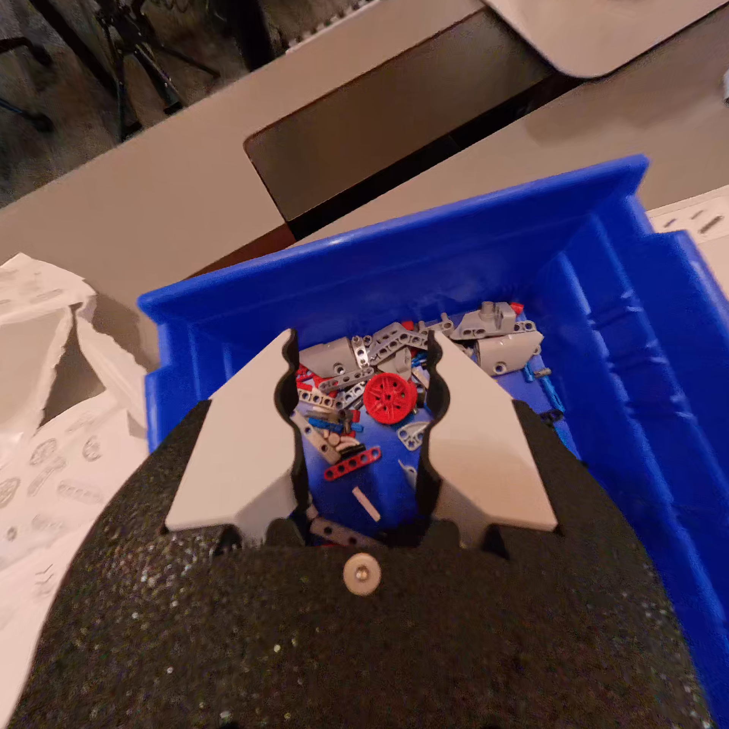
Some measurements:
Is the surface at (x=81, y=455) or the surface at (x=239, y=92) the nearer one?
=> the surface at (x=81, y=455)
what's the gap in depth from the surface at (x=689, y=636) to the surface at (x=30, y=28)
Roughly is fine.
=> approximately 126 cm
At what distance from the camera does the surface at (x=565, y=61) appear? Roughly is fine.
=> approximately 25 cm
